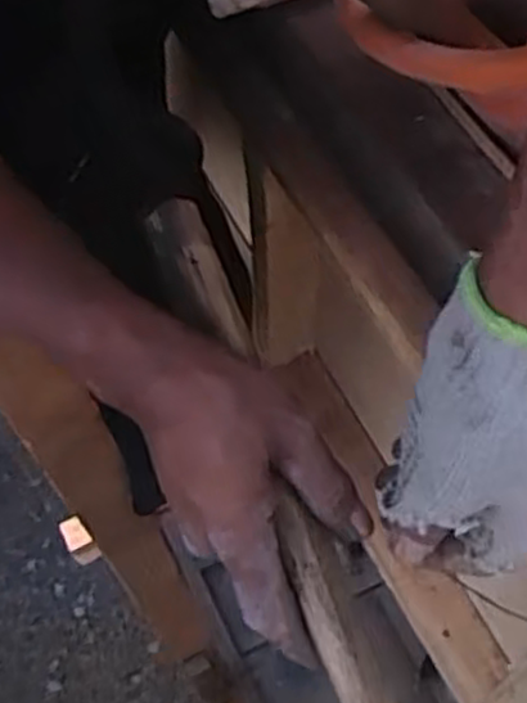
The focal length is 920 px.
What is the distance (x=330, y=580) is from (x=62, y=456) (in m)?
0.430

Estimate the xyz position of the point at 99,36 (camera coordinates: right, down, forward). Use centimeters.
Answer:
(-8.6, -16.6, 49.2)

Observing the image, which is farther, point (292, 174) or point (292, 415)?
point (292, 174)

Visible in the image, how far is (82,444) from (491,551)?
18.65 inches

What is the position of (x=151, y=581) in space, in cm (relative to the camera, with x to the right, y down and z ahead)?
(-13.3, 27.4, 109.9)

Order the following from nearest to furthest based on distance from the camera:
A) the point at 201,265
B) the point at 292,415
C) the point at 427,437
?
the point at 427,437, the point at 292,415, the point at 201,265

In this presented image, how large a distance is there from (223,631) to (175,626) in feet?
2.461

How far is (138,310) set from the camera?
40.2cm

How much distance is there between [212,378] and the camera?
15.82 inches

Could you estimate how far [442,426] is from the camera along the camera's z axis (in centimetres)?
34.7

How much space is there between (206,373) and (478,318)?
124 mm

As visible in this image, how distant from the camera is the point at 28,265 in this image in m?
0.386

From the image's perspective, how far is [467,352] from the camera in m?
0.343

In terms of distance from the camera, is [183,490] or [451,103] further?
[451,103]

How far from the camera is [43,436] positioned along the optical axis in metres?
0.751

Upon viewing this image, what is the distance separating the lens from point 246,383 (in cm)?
40.5

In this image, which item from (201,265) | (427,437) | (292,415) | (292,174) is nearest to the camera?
(427,437)

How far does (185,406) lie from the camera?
40.4 centimetres

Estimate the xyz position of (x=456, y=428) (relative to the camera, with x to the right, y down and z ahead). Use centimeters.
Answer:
(7.3, 2.9, 34.3)

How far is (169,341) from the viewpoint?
40.4 centimetres

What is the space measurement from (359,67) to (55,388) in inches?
13.11

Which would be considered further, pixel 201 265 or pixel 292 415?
pixel 201 265

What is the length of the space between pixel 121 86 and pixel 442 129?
0.607 ft
